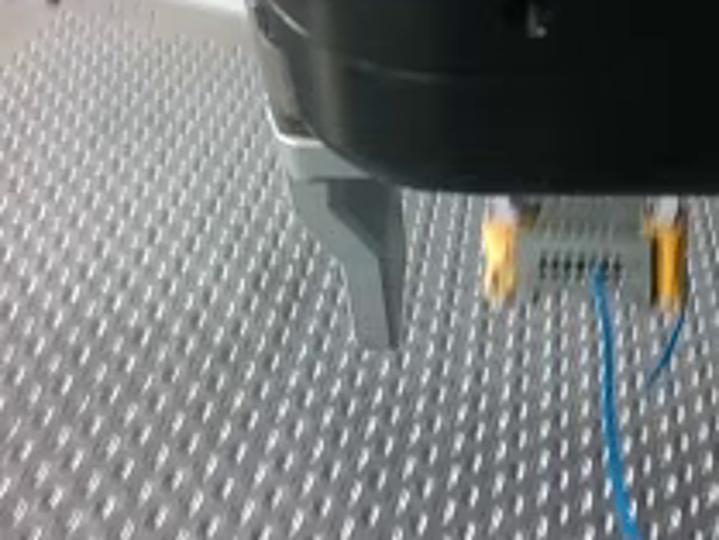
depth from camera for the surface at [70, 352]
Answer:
About 0.494 m.
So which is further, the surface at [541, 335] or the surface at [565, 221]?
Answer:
The surface at [541, 335].
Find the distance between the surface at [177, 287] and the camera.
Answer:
About 0.543 m.
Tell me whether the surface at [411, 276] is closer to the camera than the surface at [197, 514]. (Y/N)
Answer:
N.
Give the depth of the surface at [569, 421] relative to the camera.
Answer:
About 0.497 m.
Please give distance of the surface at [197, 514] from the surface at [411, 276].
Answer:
About 0.199 m.
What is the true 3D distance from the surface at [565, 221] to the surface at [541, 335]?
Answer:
About 0.227 m.
